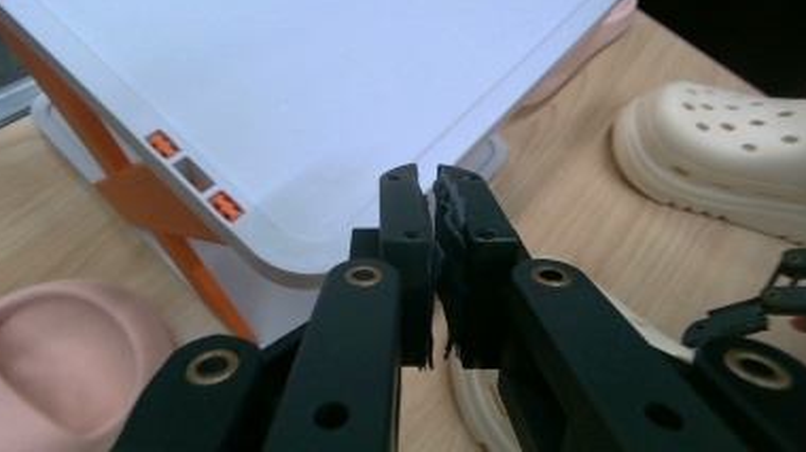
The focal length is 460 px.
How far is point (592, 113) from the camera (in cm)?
42.2
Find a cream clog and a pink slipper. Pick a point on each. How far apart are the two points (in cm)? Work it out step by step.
Cream clog: at (724, 151), depth ≈ 34.0 cm
Pink slipper: at (49, 359), depth ≈ 24.2 cm
Difference across the image ≈ 44.8 cm
Depth difference = 34.0 - 24.2 = 9.8 cm
Straight-line distance = √(difference across the image² + depth difference²) = √(44.8² + 9.8²) = 45.9 cm
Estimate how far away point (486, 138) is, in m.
0.158
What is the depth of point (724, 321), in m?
0.240
